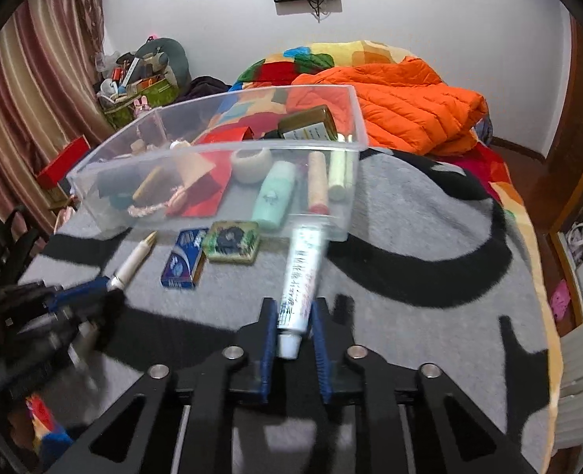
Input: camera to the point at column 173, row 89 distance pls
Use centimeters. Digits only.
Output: 141.4
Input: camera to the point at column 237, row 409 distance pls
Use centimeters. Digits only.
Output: 9.2
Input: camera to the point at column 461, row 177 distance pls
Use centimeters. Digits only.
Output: 18.1
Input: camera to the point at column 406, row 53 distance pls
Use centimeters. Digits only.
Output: 62.7
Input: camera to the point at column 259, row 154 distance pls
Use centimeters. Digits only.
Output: 12.3
